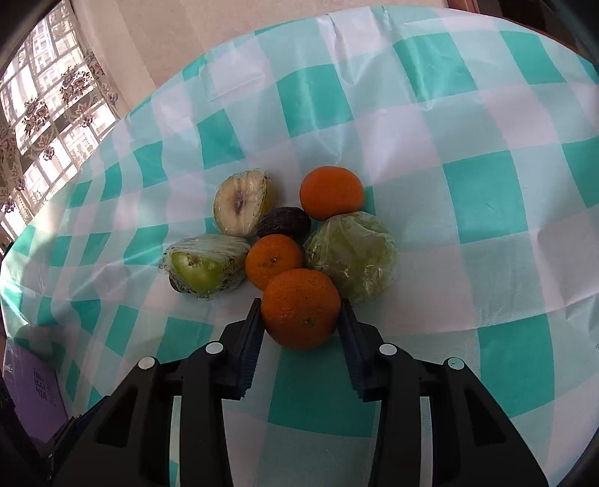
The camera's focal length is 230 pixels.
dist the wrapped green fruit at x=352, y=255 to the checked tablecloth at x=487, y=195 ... 4 in
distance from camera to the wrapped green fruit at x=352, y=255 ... 5 in
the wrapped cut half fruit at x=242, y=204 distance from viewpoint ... 7 in
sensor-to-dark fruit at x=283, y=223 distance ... 6 in
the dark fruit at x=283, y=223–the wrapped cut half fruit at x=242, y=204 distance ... 2 in
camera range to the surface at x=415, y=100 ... 5 in
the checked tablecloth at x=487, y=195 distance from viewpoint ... 5 in
